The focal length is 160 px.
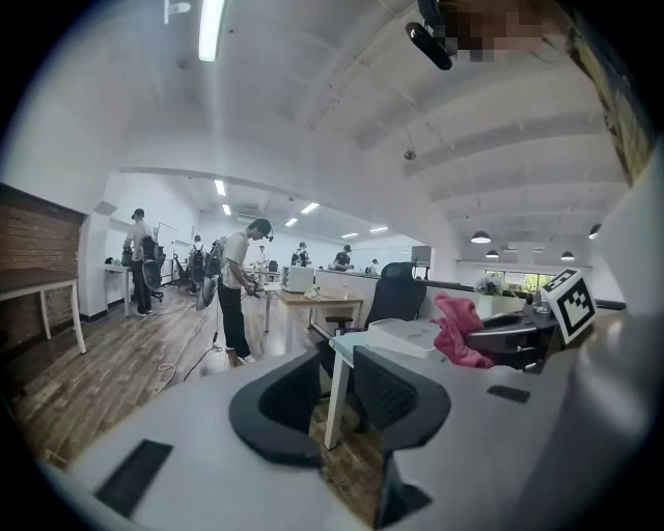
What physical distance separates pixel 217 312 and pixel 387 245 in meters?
5.719

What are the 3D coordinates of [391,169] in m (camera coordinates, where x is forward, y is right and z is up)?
(3.197, 1.334, 2.294)

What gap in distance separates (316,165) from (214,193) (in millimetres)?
3573

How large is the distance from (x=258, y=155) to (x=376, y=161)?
2.367 meters

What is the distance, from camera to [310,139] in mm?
2228

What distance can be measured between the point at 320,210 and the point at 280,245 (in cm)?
186.1

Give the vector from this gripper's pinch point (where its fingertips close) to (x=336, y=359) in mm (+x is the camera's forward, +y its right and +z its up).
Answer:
(488, 1, -331)

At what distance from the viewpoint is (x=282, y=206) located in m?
4.947

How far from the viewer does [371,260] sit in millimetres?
5560

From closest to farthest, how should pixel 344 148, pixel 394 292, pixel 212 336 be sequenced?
1. pixel 394 292
2. pixel 212 336
3. pixel 344 148

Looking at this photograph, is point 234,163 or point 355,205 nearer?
point 234,163

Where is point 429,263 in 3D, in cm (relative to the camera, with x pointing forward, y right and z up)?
(507.5, 335.4, 12.1)

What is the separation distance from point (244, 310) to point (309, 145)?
327.8 centimetres

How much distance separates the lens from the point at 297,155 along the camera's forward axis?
2.174m

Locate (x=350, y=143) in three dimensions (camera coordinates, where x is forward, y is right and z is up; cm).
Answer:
(259.6, 30.6, 243.4)

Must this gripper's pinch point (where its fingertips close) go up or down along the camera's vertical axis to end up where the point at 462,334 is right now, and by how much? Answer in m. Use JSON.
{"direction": "down", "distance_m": 0.045}

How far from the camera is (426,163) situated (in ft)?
9.187

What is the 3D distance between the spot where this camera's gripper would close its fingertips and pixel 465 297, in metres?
1.087

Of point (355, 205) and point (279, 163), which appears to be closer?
point (279, 163)

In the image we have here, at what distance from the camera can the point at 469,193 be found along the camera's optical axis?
300.4 centimetres

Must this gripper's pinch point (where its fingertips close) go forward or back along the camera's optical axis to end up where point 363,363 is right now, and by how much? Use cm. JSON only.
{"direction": "back", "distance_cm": 2.1}

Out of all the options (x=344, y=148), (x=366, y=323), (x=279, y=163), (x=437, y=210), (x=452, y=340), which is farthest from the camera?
(x=437, y=210)

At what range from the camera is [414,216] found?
3884 millimetres

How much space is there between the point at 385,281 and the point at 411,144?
2661 millimetres

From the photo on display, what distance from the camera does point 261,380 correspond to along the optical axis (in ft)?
0.199

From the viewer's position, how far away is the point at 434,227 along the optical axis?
4.415 m

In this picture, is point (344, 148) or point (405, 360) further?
point (344, 148)
